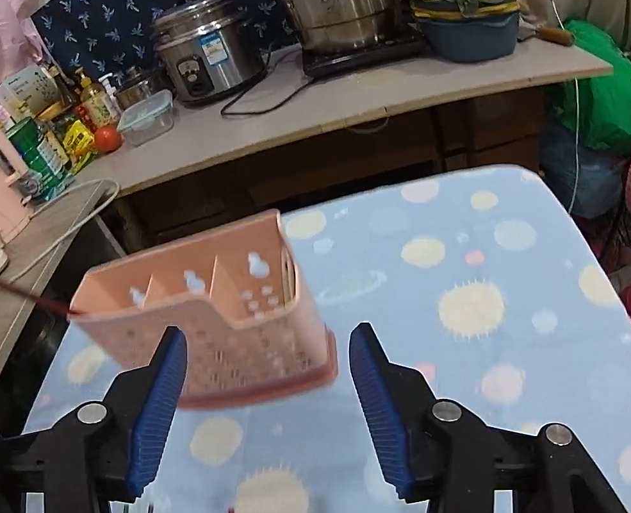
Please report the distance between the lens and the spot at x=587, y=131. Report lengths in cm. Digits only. 74.4
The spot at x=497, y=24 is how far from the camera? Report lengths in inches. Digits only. 23.6
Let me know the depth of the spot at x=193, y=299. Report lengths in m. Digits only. 0.249
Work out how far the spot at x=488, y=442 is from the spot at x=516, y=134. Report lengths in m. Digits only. 0.896
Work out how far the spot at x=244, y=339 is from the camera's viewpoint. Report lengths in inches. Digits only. 11.2
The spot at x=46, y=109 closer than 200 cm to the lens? Yes.
